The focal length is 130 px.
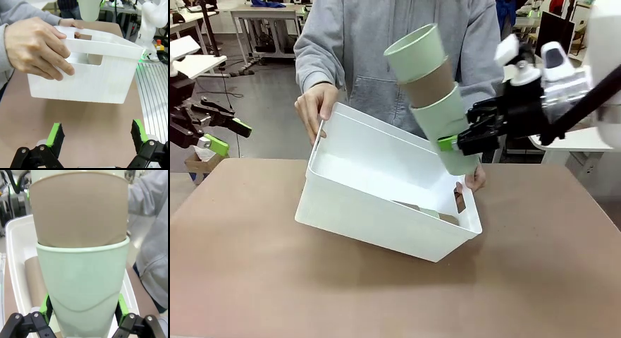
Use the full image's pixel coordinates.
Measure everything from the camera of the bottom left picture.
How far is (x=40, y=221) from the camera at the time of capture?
70 millimetres

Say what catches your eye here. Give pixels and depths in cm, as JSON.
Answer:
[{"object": "tan cup", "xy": [79, 212], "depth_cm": 6.1}]

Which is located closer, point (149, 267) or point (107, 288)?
point (107, 288)

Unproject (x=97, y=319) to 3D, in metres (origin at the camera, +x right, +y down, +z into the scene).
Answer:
(0.012, 0.053, 0.093)

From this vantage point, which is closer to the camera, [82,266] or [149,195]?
[82,266]

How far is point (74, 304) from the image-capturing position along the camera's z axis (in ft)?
0.276

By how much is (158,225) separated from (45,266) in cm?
49.0

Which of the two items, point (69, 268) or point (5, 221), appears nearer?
point (69, 268)

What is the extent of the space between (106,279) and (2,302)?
26.19 inches

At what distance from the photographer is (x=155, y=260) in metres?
0.446

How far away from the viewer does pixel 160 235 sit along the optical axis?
0.424m

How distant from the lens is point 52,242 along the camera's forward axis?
0.235 ft

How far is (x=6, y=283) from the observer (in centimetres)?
46.1

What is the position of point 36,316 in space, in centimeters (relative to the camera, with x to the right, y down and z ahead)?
(-3.8, 5.1, 8.7)

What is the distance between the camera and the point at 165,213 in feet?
1.274

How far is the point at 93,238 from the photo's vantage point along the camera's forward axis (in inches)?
2.64

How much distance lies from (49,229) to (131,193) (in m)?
0.502

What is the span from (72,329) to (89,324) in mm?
19
